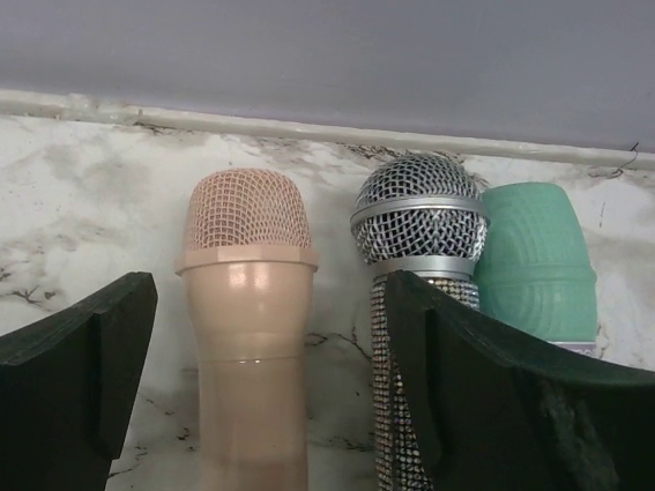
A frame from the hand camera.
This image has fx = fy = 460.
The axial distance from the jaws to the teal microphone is 7 millimeters.
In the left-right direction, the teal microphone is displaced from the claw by 94 millimeters right.
